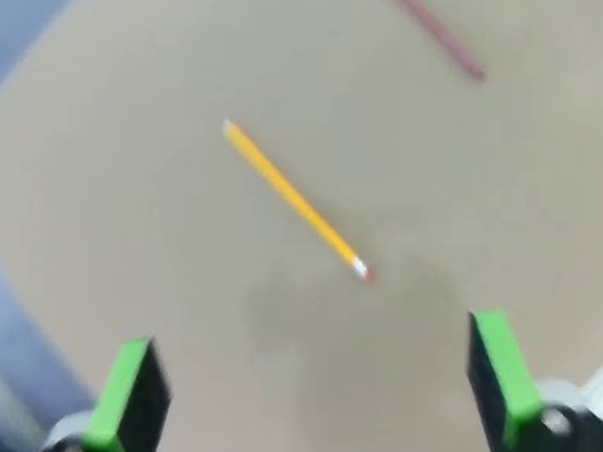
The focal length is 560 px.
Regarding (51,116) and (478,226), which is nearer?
(478,226)

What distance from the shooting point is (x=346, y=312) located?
0.461m

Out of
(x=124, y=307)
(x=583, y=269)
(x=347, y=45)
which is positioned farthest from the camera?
(x=124, y=307)

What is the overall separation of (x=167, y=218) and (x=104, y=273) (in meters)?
0.083

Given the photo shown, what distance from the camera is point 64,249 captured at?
1.668ft

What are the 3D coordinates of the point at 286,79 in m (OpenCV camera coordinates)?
(-0.013, -0.126, 0.473)

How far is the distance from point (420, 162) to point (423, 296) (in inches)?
4.35

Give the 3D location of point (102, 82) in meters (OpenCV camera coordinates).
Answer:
(-0.192, -0.136, 0.504)

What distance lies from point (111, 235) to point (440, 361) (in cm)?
31.2

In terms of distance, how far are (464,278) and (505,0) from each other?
24.3cm

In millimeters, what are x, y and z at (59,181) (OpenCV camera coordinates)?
(-236, -41, 510)

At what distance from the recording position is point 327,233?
0.460 meters

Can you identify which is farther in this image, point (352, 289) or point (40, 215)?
point (40, 215)

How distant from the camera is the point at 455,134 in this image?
447 mm

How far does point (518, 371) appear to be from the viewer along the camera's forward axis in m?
0.114

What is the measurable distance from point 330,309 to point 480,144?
0.185 m

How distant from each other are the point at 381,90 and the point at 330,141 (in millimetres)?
61

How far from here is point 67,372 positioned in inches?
62.40

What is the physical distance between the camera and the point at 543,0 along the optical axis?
0.434 metres

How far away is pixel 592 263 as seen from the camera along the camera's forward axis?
0.425 metres

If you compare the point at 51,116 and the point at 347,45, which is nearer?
the point at 347,45

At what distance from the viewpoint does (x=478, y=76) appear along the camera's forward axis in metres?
0.443

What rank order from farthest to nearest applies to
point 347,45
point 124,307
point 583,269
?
point 124,307 → point 347,45 → point 583,269
